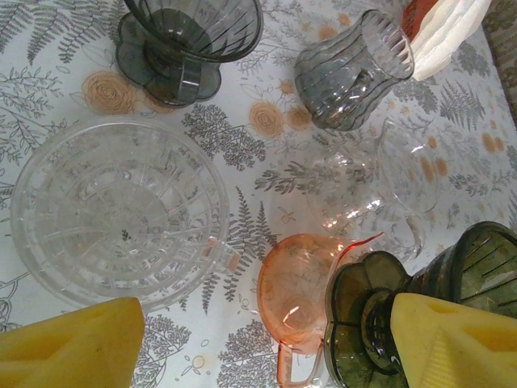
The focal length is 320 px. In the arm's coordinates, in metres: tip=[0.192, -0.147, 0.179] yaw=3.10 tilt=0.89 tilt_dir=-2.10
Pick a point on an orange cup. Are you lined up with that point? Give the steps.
Orange cup: at (298, 291)
Going straight down, the gripper lands at: (153, 300)
Offset right in the image ≈ 0.132 m
Offset up in the image ≈ 0.006 m
Image right, in the arm's axes = (cos(yaw), sin(yaw)) = (cos(3.10), sin(3.10)) = (-0.999, 0.042)
Image up, in the arm's axes = (-sin(yaw), cos(yaw)) = (-0.042, -0.999)
Move = offset right * image right + offset up * image up = 0.132 * (-0.999, 0.042) + 0.006 * (-0.042, -0.999) = (-0.132, 0.000) m
New position = tip + move = (0.192, -0.147) + (-0.132, 0.000) = (0.060, -0.147) m
Distance to move = sqrt((-0.132)^2 + 0.000^2) = 0.132 m
Lined up (within 0.02 m)? 0.132 >= 0.02, so no
